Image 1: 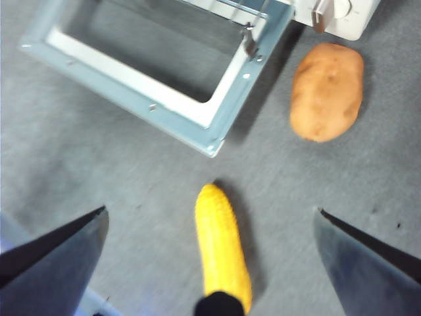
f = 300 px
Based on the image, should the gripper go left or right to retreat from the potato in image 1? Left.
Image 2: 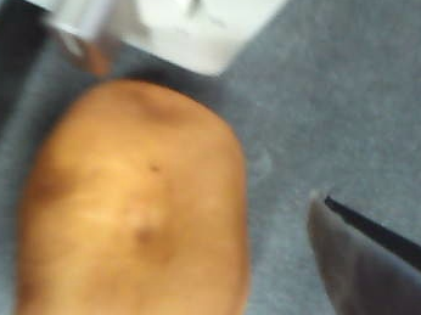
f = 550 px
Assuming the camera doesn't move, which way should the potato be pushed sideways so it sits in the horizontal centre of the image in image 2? Right.
